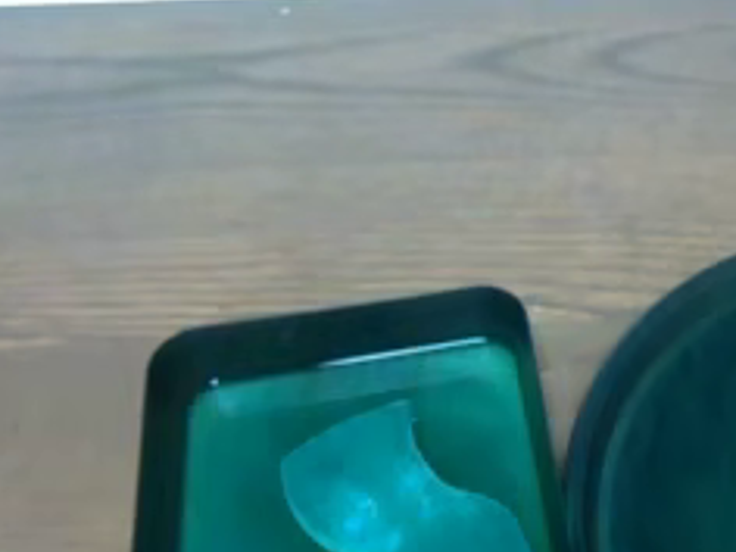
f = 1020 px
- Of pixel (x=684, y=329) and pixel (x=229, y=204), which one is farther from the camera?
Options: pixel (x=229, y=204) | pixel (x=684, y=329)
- pixel (x=229, y=204)
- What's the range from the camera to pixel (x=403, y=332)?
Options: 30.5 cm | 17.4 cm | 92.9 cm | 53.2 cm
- 53.2 cm
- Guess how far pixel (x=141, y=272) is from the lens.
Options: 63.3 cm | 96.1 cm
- 63.3 cm
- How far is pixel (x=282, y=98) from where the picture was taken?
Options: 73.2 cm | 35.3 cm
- 73.2 cm
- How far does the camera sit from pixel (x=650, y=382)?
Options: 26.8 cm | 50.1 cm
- 50.1 cm
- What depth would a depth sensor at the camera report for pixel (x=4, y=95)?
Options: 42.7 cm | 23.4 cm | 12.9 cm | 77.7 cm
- 77.7 cm
